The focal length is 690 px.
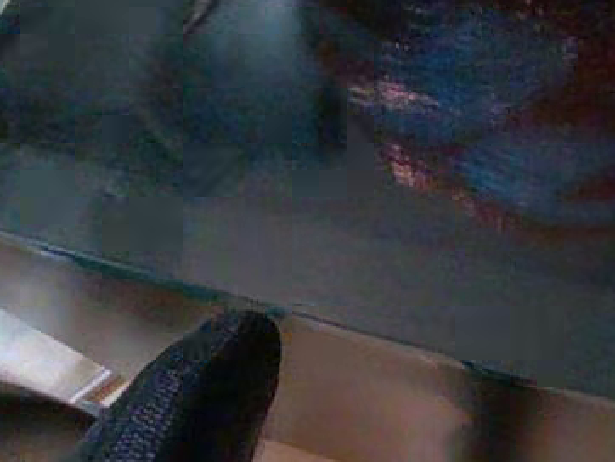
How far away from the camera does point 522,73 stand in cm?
23.8

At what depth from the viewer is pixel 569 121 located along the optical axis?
0.225 m

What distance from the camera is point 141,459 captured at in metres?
0.068

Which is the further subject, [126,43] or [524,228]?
[126,43]

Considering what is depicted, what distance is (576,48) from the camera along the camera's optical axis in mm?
238

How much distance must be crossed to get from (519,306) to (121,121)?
162mm

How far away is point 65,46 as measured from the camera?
0.950 ft

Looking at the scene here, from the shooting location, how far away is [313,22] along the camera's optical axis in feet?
0.882

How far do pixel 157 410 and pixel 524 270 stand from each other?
0.156 meters

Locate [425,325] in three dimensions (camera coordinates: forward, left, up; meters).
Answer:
(0.205, -0.036, -0.029)

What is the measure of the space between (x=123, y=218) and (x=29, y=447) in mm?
191

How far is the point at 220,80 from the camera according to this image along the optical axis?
0.266 meters

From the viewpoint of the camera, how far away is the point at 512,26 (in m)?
0.248

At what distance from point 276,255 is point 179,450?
0.157m

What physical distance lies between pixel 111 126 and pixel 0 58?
64mm

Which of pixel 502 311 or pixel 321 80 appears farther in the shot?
pixel 321 80

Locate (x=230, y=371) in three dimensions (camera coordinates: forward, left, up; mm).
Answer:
(85, 9, -17)

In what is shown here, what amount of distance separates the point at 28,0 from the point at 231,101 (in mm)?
109

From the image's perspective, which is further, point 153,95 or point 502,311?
point 153,95

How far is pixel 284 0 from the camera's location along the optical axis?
0.276m

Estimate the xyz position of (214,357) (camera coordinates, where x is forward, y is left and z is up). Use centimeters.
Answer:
(8.4, 1.1, -1.5)
